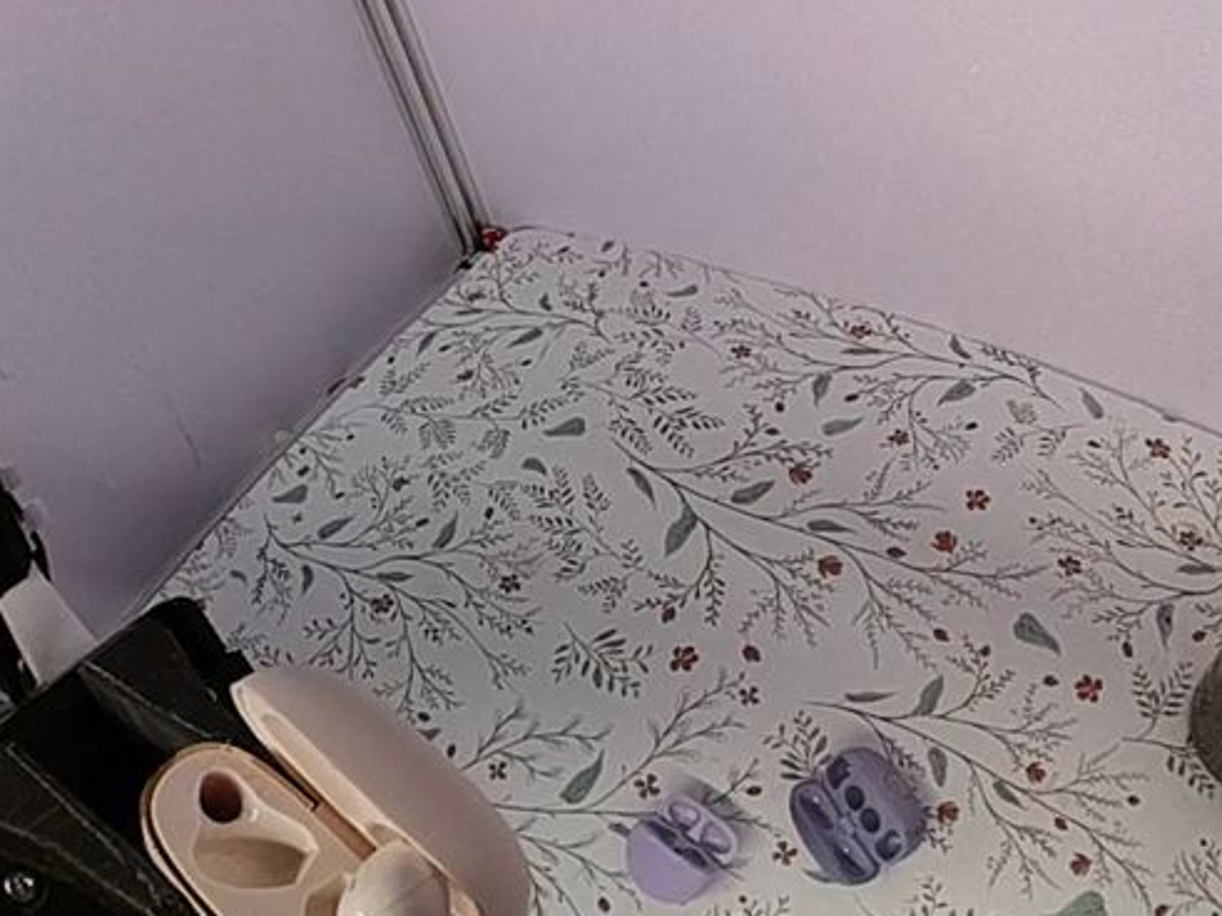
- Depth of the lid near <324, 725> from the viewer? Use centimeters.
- 10.8 cm.
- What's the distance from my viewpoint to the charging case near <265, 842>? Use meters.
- 0.113 m.
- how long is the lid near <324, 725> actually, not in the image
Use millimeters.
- 49 mm.
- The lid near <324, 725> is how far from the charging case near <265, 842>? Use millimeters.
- 23 mm.
